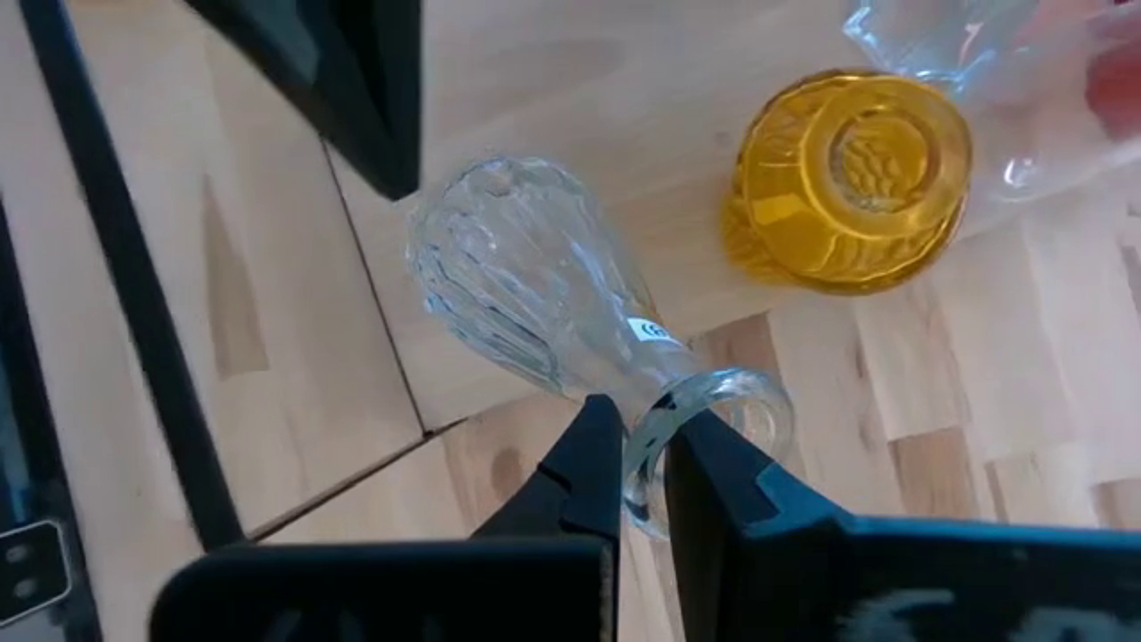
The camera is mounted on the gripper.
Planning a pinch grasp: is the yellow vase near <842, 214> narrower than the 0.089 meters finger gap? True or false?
True.

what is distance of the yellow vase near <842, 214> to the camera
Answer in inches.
6.4 inches.

